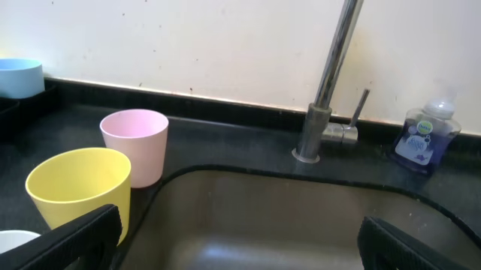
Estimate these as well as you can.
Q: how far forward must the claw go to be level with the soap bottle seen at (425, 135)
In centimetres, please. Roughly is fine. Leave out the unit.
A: 26
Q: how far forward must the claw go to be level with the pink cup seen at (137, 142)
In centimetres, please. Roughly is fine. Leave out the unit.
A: 14
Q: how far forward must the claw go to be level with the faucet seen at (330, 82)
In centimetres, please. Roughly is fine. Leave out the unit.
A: 26
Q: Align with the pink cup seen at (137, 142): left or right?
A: left
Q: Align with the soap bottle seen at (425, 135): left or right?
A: right
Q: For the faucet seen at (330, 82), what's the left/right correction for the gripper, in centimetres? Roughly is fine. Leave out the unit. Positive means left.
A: -11
